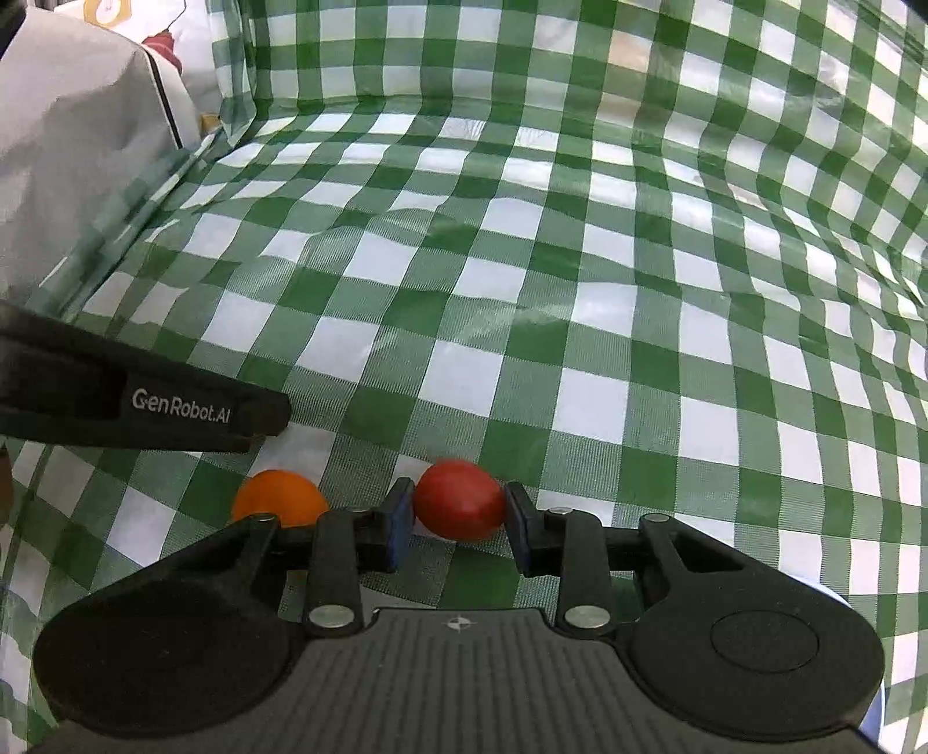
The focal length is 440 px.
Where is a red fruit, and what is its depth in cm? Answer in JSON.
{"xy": [460, 500], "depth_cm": 13.2}
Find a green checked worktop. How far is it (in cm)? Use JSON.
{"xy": [522, 278], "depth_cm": 22.6}
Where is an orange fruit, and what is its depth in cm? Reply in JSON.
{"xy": [280, 497], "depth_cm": 14.1}
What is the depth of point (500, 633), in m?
0.054
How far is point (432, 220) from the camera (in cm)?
24.7
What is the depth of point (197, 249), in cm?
23.1
